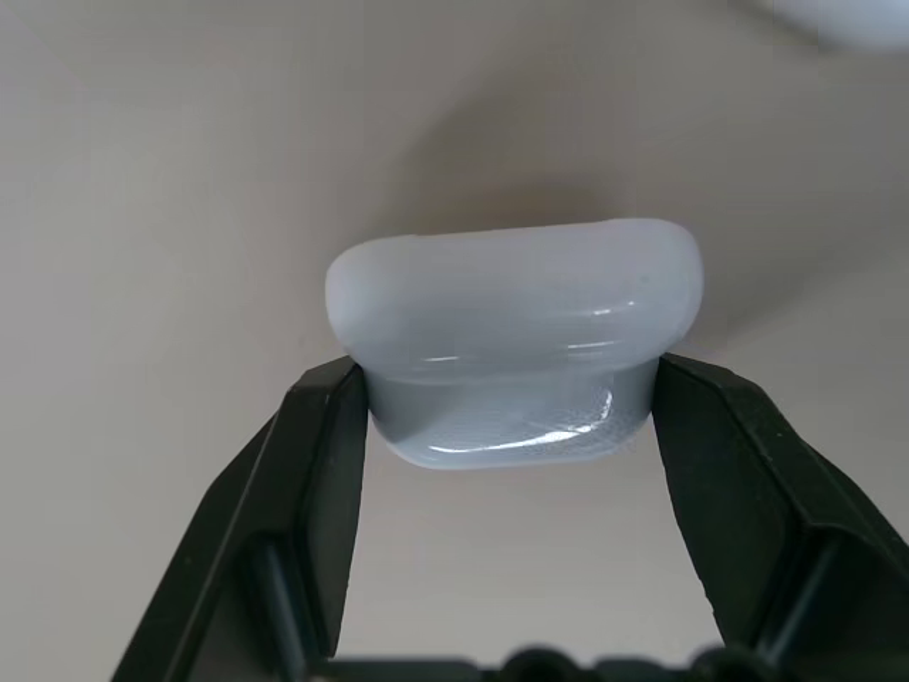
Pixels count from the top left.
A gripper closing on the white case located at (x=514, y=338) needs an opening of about 4.9 cm.
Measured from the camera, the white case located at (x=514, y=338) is 8.0 cm away.
